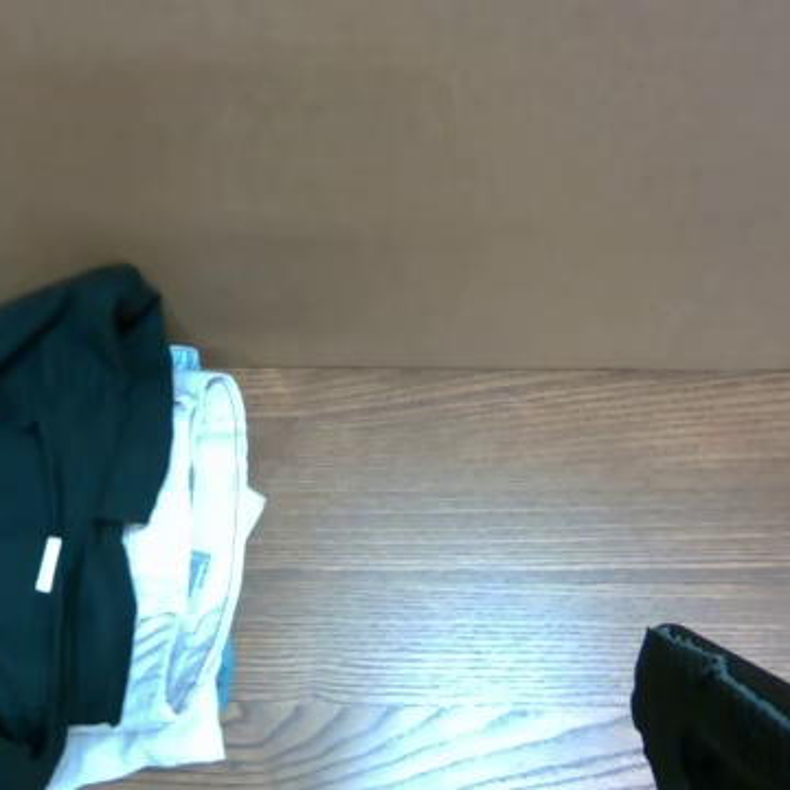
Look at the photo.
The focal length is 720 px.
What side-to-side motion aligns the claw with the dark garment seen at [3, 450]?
Left by 16.6cm
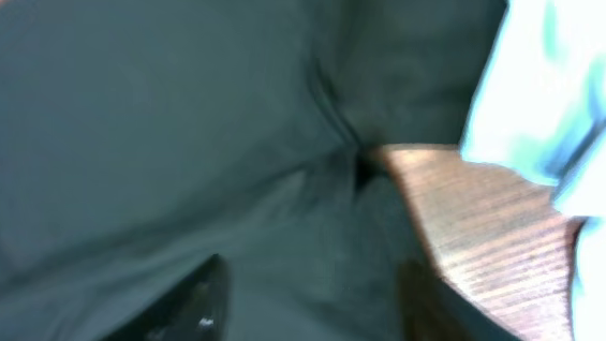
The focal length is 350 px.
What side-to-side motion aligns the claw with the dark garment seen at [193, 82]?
Left by 7.1cm
